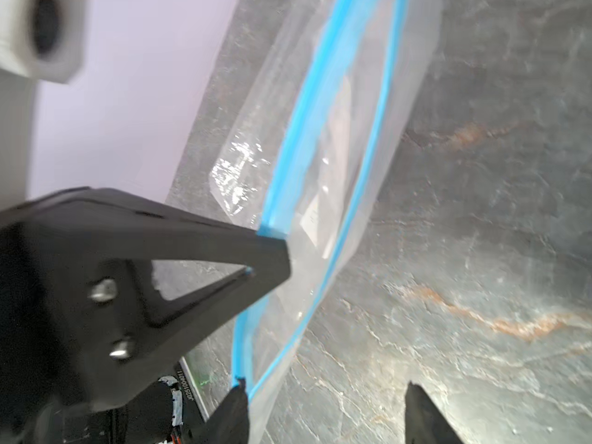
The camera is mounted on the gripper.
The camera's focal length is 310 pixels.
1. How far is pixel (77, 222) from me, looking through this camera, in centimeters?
10.6 cm
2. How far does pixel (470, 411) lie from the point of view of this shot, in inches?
6.6 in
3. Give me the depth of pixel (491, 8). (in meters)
0.196 m
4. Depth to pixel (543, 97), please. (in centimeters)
16.6 cm
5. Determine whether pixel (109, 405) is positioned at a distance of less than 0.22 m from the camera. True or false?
true
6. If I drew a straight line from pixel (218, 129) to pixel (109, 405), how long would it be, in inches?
15.0 in
